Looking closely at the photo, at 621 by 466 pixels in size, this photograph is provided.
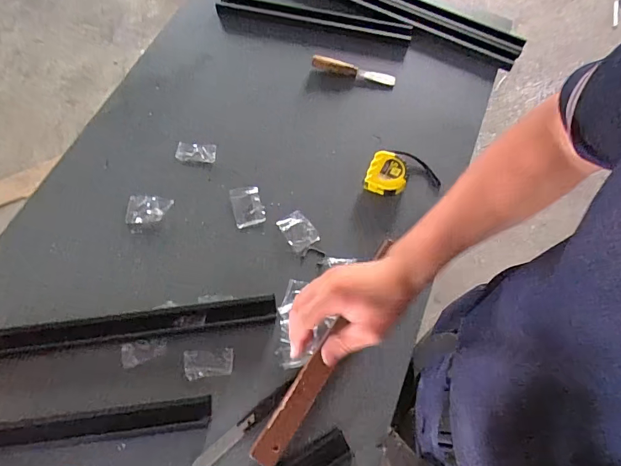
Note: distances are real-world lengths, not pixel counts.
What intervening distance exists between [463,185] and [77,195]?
59.0 centimetres

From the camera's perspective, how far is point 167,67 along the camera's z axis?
2.540ft

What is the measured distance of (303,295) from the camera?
405 millimetres

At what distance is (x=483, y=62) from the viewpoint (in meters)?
0.88

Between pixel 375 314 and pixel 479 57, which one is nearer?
pixel 375 314

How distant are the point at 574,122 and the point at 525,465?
0.872 ft

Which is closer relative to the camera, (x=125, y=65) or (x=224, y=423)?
(x=224, y=423)

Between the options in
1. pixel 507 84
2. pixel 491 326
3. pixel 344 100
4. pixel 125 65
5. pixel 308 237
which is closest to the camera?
pixel 491 326

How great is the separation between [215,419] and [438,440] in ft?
0.96

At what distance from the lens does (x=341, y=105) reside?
85.6 cm

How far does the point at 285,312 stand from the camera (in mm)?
589

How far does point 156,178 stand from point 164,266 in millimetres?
160

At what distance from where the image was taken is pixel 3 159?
1.66 meters

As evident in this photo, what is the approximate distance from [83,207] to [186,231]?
0.17 meters

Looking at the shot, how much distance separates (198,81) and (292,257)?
410 millimetres

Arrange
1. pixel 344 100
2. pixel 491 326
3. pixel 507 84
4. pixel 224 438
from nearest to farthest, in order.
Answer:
pixel 491 326 → pixel 224 438 → pixel 344 100 → pixel 507 84

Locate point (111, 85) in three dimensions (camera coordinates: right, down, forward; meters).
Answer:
(-0.910, -0.674, 1.919)

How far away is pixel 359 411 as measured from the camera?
60.5 centimetres

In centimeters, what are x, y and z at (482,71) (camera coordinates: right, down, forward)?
(36.7, -34.4, 87.6)

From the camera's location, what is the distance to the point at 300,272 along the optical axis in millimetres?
657

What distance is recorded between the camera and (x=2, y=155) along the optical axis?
1.66m

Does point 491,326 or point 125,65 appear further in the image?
point 125,65

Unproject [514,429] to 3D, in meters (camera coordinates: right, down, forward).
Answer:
(0.139, 0.134, 0.284)
